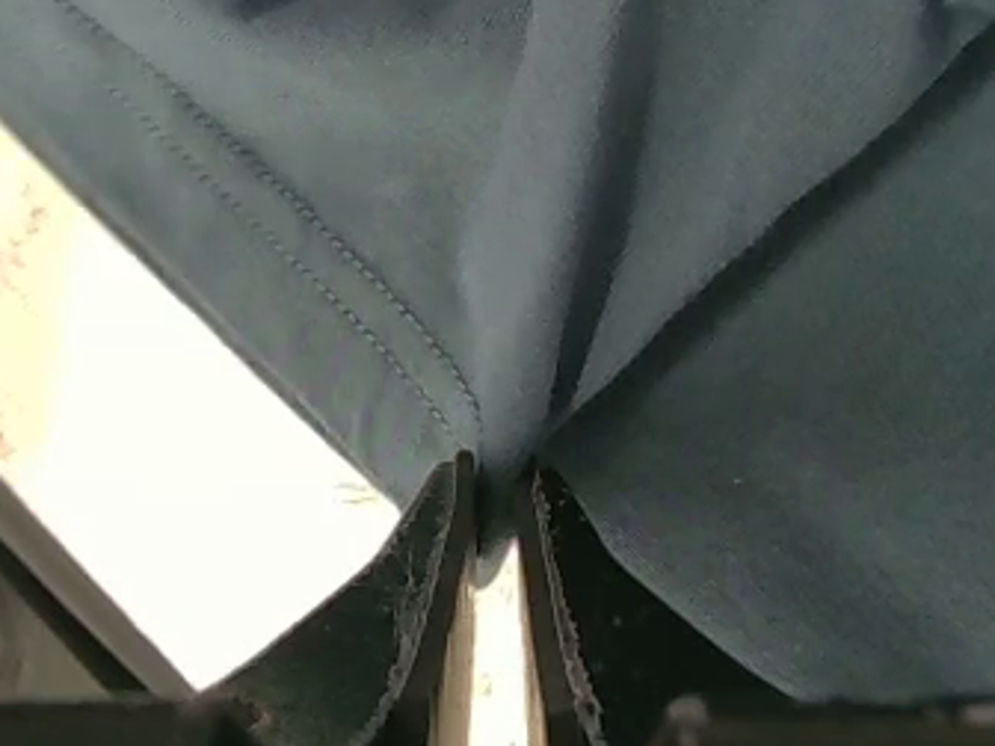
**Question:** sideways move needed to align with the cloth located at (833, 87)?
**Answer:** 34 mm to the right.

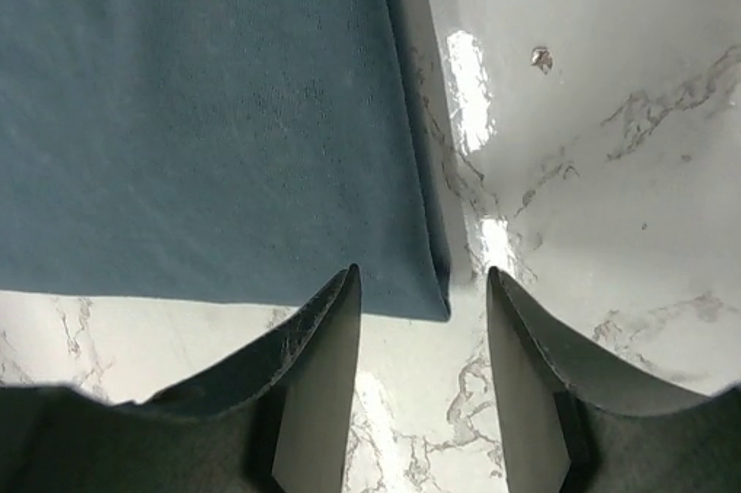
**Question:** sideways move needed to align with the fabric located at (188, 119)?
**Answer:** 74 mm to the left.

